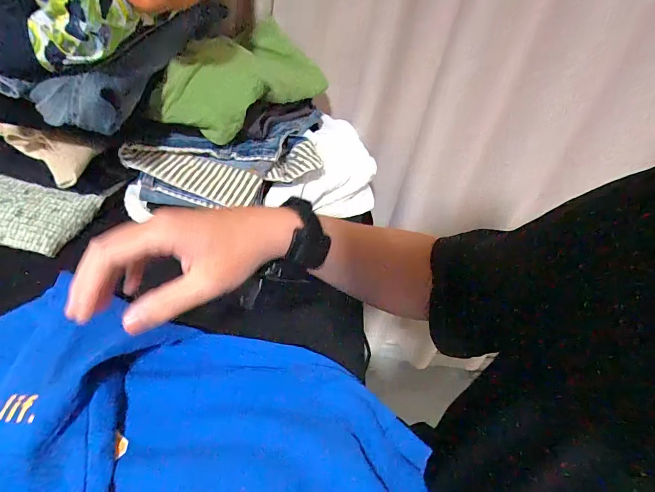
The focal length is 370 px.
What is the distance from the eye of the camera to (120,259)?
0.741 ft

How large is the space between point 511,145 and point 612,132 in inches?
6.83

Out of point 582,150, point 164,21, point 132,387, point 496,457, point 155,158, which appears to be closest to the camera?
point 132,387

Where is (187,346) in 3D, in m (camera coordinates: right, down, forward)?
(-0.141, 0.100, 0.359)

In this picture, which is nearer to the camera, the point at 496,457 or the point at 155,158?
the point at 496,457

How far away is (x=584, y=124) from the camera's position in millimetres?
748

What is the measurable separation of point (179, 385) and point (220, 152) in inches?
11.39

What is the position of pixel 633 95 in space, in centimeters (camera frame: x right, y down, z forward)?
(54.1, -26.9, 71.0)

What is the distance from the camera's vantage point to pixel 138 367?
0.332m

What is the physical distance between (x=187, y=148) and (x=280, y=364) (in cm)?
29.3

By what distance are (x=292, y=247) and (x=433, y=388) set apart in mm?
885

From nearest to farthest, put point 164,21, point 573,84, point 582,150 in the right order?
point 164,21 → point 573,84 → point 582,150

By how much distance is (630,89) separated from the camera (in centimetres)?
70.4

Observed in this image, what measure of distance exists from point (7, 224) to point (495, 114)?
797 mm

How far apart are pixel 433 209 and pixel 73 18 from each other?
0.743 metres

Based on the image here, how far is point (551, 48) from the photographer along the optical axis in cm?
63.6

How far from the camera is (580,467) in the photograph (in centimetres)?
32.3

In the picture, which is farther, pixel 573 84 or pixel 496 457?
pixel 573 84

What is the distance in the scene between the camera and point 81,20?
0.965 ft

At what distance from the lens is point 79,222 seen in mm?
454

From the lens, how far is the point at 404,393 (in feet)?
3.497

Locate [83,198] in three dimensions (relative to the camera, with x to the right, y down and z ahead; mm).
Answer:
(-329, -64, 468)

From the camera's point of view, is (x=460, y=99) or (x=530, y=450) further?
(x=460, y=99)
